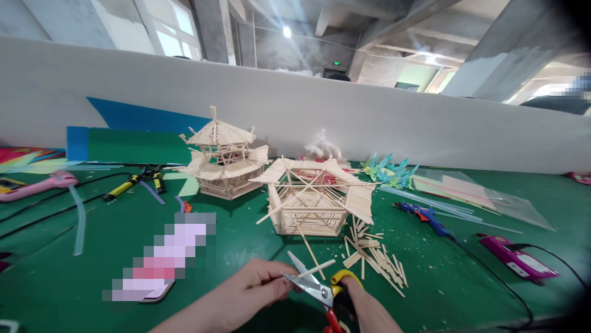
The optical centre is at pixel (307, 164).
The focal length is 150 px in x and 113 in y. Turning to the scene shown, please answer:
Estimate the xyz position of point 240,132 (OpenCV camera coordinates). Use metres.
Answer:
(-0.170, -0.110, 0.373)

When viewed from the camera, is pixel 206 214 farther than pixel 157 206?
No

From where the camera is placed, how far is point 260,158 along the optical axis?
45.6 centimetres

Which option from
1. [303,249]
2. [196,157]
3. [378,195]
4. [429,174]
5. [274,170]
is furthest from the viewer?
[429,174]

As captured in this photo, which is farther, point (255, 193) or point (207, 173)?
point (255, 193)

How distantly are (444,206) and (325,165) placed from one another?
0.463m

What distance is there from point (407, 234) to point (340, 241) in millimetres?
188

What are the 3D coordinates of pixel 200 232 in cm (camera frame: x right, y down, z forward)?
(-23.1, 19.4, 31.6)

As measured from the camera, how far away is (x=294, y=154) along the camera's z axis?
654mm

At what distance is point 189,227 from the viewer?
298 millimetres

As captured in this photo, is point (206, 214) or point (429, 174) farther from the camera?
point (429, 174)

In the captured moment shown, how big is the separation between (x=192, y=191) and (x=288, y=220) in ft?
0.998

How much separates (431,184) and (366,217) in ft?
1.835

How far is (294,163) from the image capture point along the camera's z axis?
434 millimetres

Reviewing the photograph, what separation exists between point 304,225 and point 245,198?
0.195 m

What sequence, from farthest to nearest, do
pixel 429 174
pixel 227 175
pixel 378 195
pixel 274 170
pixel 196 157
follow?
pixel 429 174 > pixel 378 195 > pixel 196 157 > pixel 274 170 > pixel 227 175

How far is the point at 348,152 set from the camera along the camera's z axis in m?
0.686

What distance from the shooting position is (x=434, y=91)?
19.540 ft

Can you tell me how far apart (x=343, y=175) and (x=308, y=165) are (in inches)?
4.20

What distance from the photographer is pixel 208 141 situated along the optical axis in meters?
0.321

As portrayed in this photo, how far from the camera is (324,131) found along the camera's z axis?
1.823 ft

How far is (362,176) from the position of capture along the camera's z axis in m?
0.614

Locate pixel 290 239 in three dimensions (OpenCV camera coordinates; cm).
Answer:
(-3.7, 22.3, 32.6)
